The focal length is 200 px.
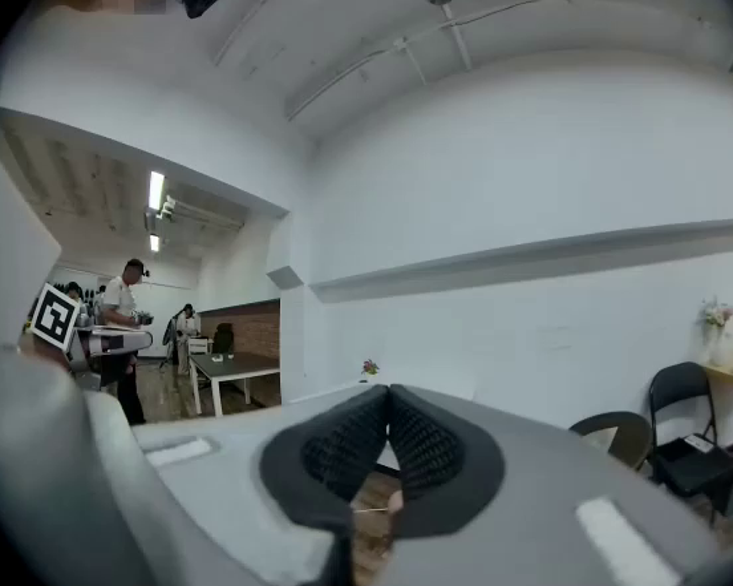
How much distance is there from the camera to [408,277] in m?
1.315

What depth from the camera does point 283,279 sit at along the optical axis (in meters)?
1.776

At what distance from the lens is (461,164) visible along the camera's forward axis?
979mm

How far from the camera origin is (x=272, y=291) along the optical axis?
218.1cm

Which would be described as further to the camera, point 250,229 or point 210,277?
point 210,277

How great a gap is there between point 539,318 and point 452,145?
1.159 m

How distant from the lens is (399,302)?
4.388ft

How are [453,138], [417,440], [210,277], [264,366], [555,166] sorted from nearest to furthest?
[417,440] → [555,166] → [453,138] → [264,366] → [210,277]

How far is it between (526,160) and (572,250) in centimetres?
55.0

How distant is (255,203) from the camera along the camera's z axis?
5.141ft

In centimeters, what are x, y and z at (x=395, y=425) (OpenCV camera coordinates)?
(1.4, 7.4, 10.0)

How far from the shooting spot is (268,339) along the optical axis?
2417 millimetres

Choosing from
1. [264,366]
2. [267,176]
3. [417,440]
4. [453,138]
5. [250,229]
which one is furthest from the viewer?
[250,229]

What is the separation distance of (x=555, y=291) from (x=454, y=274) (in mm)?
573

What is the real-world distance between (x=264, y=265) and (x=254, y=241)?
65.1cm

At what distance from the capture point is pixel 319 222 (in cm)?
171.3

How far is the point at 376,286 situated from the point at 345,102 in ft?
5.908

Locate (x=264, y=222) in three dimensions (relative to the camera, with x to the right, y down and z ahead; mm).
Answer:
(-1433, -964, 2598)

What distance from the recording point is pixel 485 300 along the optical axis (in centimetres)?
100.1

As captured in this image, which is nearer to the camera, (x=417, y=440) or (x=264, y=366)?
(x=417, y=440)

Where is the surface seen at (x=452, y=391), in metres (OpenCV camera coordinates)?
(0.465, 0.555, 0.995)

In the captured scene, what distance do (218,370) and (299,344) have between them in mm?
937

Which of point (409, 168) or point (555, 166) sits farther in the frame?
point (409, 168)
